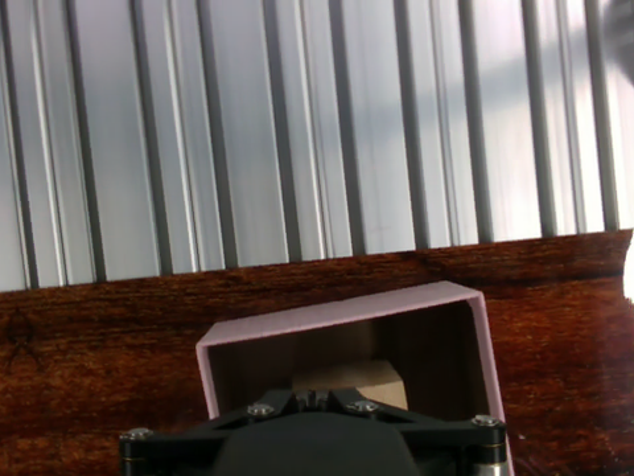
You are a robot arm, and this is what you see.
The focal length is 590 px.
- For the spot at pixel (605, 172) and the spot at pixel (494, 401), which is farther from the camera?
[1] the spot at pixel (494, 401) [2] the spot at pixel (605, 172)
- 2
- the depth at the spot at pixel (1, 189)?
[1] 76.9 centimeters [2] 36.4 centimeters
- 2
- distance from camera to the spot at pixel (279, 147)?
[1] 37.3 centimeters [2] 23.3 centimeters [3] 14.5 centimeters
- 1
